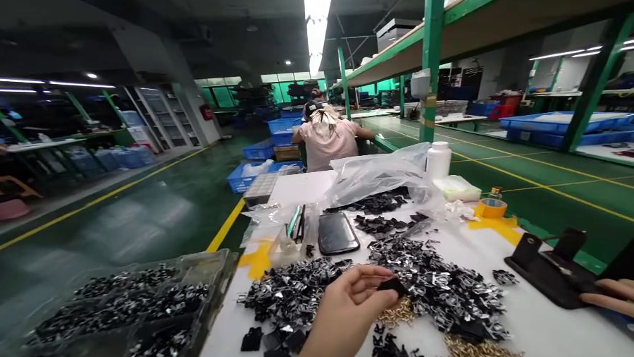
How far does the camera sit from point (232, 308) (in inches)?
14.30

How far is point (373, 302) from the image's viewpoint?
0.691 feet

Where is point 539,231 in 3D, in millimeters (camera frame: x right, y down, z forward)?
(507, 161, 452)

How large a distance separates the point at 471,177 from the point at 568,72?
6.858 m

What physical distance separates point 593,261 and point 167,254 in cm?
206.9

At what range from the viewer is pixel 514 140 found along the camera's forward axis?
3.760 ft

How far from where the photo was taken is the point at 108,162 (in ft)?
13.323

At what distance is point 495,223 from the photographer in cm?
46.6

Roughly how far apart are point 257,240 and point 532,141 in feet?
4.818

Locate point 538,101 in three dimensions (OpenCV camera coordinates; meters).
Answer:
(5.149, -2.373, 4.610)

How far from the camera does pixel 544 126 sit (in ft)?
3.322

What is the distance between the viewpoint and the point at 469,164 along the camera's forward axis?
0.981m

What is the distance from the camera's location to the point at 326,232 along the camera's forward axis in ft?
1.963

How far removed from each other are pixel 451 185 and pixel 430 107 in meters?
0.376

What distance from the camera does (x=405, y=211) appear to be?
57.7 centimetres

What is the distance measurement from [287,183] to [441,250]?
0.615 meters

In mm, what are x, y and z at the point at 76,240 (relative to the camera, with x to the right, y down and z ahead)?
(-2121, 728, 2262)

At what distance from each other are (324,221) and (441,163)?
414 millimetres
